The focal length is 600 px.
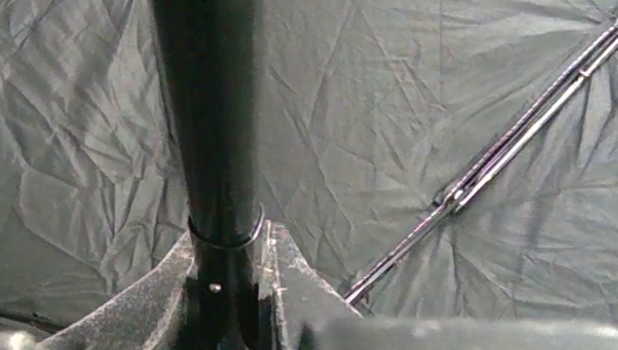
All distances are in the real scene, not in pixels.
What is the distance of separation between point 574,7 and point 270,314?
25.8cm

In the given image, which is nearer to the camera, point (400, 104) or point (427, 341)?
point (427, 341)

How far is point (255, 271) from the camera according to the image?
98 mm

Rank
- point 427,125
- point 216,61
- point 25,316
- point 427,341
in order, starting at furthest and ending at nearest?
point 427,125 > point 25,316 > point 216,61 > point 427,341

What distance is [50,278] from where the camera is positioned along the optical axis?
21.8 centimetres

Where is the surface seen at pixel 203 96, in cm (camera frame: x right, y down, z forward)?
(-1.1, -0.8, 6.1)

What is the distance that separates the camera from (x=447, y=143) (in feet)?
0.83

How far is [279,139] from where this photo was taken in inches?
9.43

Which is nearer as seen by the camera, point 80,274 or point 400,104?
point 80,274

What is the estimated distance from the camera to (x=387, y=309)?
0.23 m

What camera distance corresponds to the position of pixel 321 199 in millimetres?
235

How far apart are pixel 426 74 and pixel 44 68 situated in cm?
16.3

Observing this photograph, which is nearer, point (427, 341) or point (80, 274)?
point (427, 341)

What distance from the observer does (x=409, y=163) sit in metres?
0.25

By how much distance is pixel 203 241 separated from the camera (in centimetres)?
8.6

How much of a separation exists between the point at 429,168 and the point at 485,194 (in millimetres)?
25

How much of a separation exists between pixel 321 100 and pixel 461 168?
0.210ft

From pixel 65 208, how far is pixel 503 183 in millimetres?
177

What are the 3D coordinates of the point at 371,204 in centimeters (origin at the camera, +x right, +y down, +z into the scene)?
(2.4, 1.1, 23.9)

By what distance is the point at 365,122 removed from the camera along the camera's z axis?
251mm

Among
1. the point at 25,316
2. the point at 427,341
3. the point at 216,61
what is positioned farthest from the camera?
the point at 25,316

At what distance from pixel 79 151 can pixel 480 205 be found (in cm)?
16.3

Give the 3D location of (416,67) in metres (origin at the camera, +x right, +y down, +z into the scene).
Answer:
(0.046, -0.047, 0.264)
